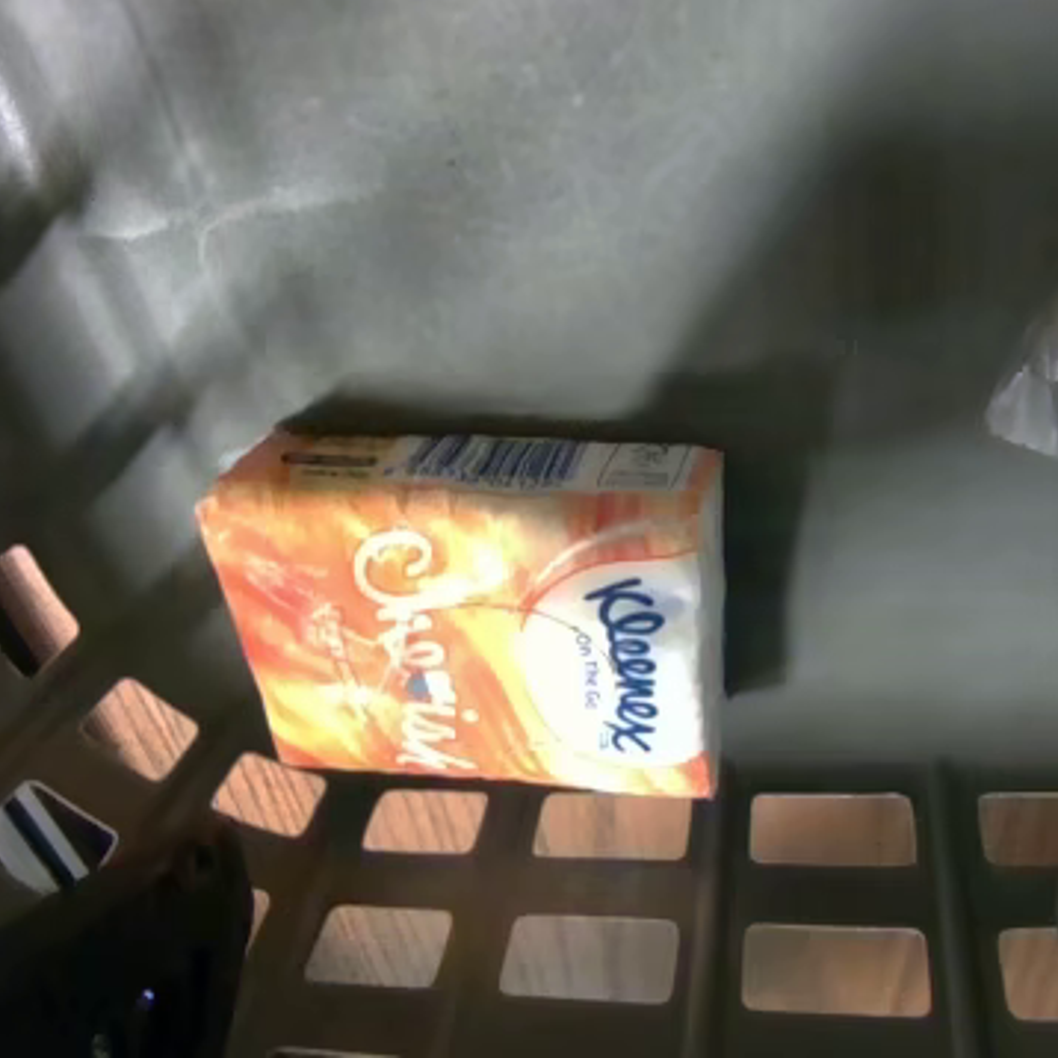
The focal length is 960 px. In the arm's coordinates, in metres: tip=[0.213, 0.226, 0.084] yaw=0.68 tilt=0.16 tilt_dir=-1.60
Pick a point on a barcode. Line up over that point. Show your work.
Barcode: at (477, 462)
Where the gripper would land: (678, 608)
Offset right in the image ≈ -0.032 m
Offset up in the image ≈ 0.010 m
Image right, in the arm's axes = (cos(yaw), sin(yaw)) = (cos(0.68), sin(0.68)) = (0.778, 0.629)
Image up, in the arm's axes = (-sin(yaw), cos(yaw)) = (-0.629, 0.778)
Move = offset right × image right + offset up × image up = -0.032 × (0.778, 0.629) + 0.010 × (-0.629, 0.778) = (-0.031, -0.012) m
Goal = tip + move = (0.213, 0.226) + (-0.031, -0.012) = (0.182, 0.214) m
Length of the move = √((-0.031)² + (-0.012)²) = 0.033 m
Lined up before moving (within 0.02 m)? 0.033 ≥ 0.02, so no
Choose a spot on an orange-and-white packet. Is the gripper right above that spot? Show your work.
Orange-and-white packet: at (471, 580)
Where the gripper would land: (678, 608)
Offset right in the image ≈ -0.029 m
Offset up in the image ≈ 0.000 m
Image right, in the arm's axes = (cos(yaw), sin(yaw)) = (cos(0.68), sin(0.68)) = (0.778, 0.629)
Image up, in the arm's axes = (-sin(yaw), cos(yaw)) = (-0.629, 0.778)
Move = offset right × image right + offset up × image up = -0.029 × (0.778, 0.629) + 0.000 × (-0.629, 0.778) = (-0.023, -0.018) m
Goal = tip + move = (0.213, 0.226) + (-0.023, -0.018) = (0.190, 0.208) m
Length of the move = √((-0.023)² + (-0.018)²) = 0.029 m
Lined up (within 0.02 m)? 0.029 ≥ 0.02, so no
